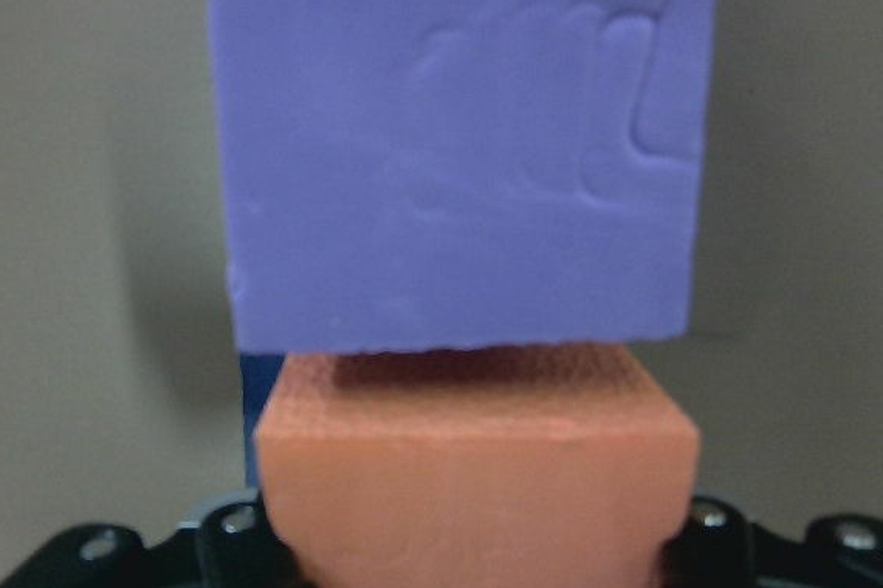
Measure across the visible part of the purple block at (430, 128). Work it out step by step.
Real span ≈ 5.1 cm
Edges: (220, 128), (702, 128)
Span in pixels = 702 − 220 = 482 px
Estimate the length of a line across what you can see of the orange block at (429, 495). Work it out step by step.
Real span ≈ 5.7 cm
Edges: (264, 495), (688, 495)
Span in pixels = 688 − 264 = 424 px
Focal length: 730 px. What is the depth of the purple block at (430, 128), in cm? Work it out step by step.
Distance from the camera = focal length × real span ÷ span in pixels = 730 × 5.1 ÷ 482 = 7.7 cm
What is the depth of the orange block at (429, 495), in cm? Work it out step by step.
Distance from the camera = focal length × real span ÷ span in pixels = 730 × 5.7 ÷ 424 = 9.8 cm
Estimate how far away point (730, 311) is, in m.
0.158
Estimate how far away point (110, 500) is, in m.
0.165
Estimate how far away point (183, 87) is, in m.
0.147
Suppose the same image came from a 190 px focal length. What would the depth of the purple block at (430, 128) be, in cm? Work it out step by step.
Distance from the camera = focal length × real span ÷ span in pixels = 190 × 5.1 ÷ 482 = 2.0 cm
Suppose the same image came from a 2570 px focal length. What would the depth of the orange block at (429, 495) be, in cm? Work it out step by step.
Distance from the camera = focal length × real span ÷ span in pixels = 2570 × 5.7 ÷ 424 = 34.5 cm
